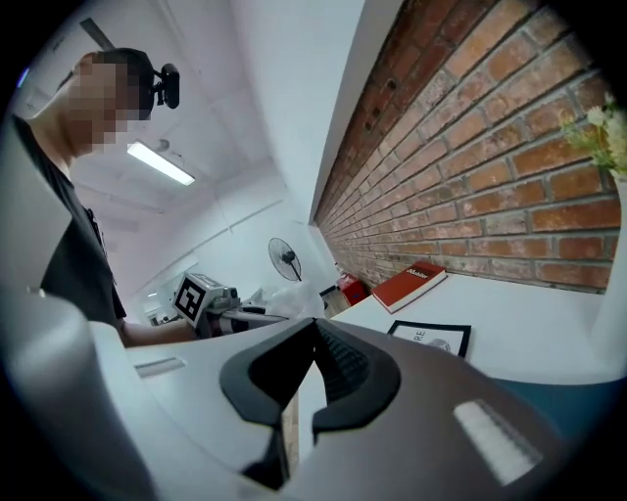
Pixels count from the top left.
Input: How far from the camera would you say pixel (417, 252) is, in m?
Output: 0.565
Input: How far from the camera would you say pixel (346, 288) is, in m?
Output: 1.461
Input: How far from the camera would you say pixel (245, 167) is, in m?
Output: 2.801
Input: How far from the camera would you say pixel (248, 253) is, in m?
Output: 2.857
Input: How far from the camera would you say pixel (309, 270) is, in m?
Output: 2.946
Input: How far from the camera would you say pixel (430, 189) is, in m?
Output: 0.375
